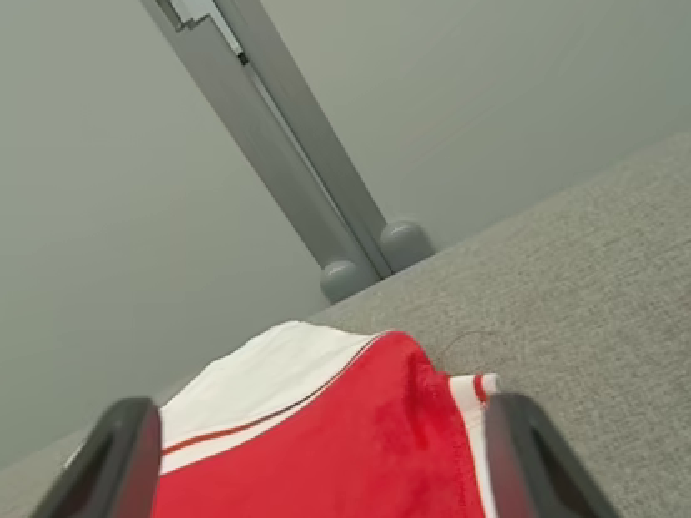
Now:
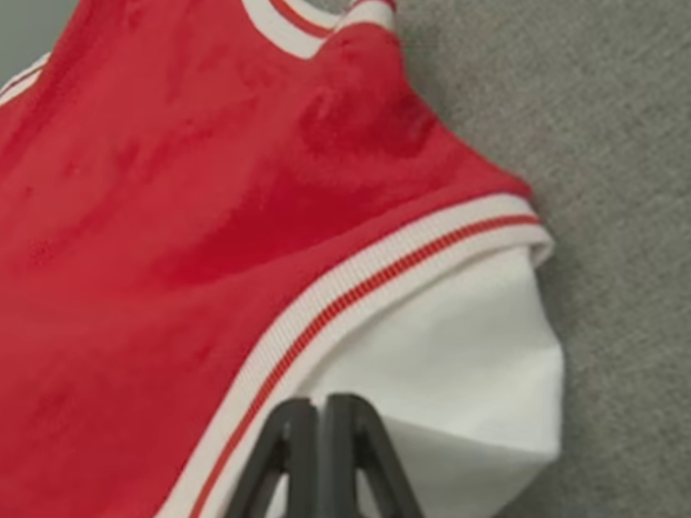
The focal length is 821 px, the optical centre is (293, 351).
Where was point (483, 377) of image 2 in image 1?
out of view
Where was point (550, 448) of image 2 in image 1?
out of view
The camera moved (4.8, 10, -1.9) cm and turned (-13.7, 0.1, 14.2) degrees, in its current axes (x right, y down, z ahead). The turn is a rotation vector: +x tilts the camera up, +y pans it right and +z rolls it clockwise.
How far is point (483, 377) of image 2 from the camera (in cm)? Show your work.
Same point in image 1: out of view, so can't triangulate
Estimated depth ≈ 13.2 cm
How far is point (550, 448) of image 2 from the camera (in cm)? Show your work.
Same point in image 1: out of view, so can't triangulate
Estimated depth ≈ 12.6 cm
